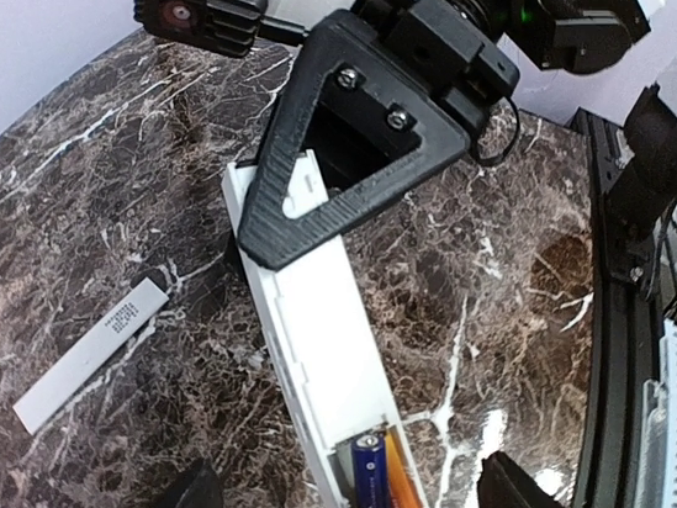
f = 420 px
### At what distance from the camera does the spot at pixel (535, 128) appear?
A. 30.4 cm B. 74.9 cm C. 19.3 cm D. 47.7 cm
D

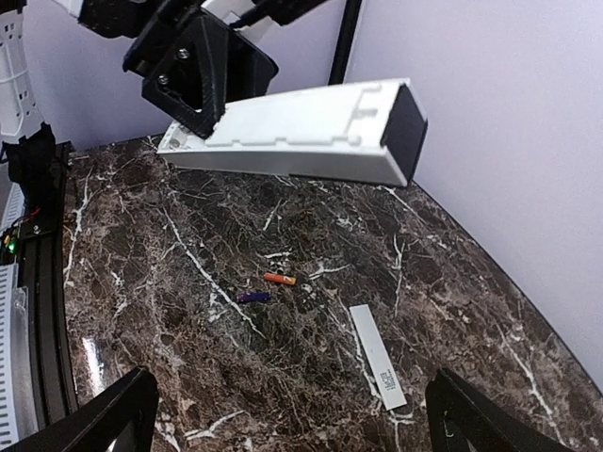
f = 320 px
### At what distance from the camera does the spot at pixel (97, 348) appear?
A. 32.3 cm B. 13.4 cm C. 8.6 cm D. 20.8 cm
A

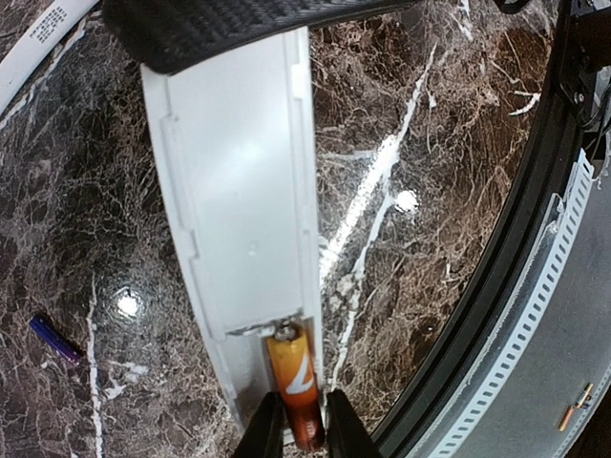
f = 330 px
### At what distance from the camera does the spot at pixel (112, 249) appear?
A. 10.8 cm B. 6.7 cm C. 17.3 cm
C

